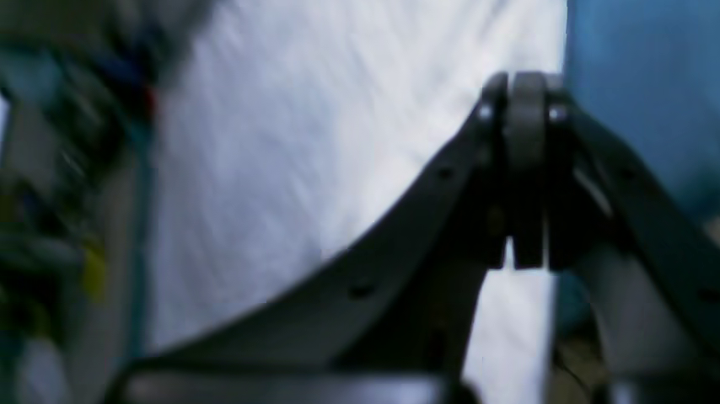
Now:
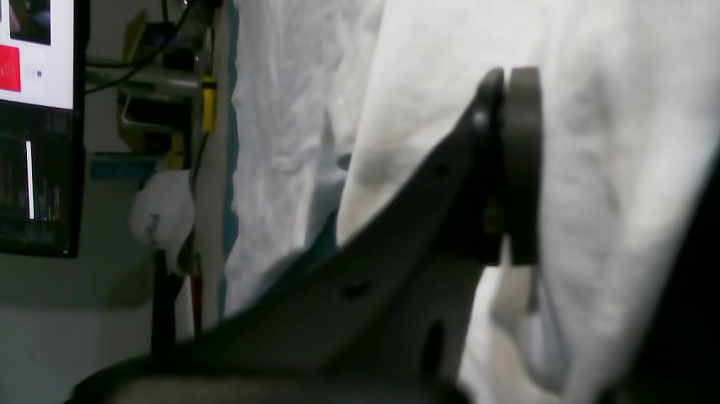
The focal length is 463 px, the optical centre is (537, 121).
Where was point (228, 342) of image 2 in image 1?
on the gripper
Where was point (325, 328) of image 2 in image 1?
on the gripper
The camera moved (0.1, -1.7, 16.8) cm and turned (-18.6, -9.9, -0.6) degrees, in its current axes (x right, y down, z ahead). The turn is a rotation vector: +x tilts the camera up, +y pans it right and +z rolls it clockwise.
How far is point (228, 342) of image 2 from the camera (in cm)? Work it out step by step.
Match in image 1: it moves with the camera, so can't triangulate
Estimated depth ≈ 5.0 cm
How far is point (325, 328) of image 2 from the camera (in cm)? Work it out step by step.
Match in image 1: it moves with the camera, so can't triangulate
Estimated depth ≈ 5.0 cm
